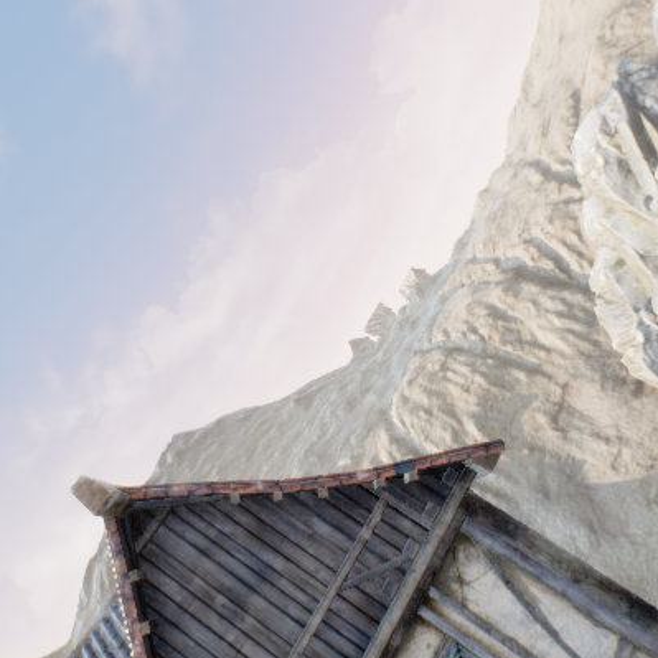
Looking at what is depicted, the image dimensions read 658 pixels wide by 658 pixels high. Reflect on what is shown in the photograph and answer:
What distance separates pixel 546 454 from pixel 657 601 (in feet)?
35.6

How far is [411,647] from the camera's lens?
499 cm

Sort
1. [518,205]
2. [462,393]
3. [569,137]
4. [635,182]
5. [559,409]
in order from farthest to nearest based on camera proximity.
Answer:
[518,205], [569,137], [462,393], [559,409], [635,182]

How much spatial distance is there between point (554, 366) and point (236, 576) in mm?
33007

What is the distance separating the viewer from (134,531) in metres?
5.14

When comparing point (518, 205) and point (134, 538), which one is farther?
point (518, 205)

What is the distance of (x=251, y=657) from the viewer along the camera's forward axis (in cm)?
477

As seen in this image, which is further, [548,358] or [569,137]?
[569,137]

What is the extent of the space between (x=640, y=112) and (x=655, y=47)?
1401 centimetres

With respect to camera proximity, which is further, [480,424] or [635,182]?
[480,424]

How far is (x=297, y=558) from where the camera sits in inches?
201

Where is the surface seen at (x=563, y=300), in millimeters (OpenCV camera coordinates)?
(15567, -1787, 35690)

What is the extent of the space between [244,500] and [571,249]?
36.9 metres

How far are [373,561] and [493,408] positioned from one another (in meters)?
33.8

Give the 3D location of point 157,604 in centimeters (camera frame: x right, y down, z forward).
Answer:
(-163, 262, 490)

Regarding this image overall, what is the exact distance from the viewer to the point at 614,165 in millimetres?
28882

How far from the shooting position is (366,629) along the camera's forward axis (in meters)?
4.89

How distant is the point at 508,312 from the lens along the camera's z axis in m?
40.9

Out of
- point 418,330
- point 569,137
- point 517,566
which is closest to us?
point 517,566

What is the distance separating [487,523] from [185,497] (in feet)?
10.2

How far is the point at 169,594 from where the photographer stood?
4.94 metres

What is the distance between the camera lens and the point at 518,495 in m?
30.8

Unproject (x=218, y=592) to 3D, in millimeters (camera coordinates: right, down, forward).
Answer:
(-1062, 2535, 4960)
